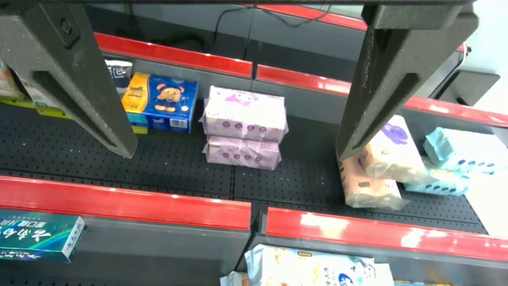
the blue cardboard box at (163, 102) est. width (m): 0.16
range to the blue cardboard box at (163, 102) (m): 0.60
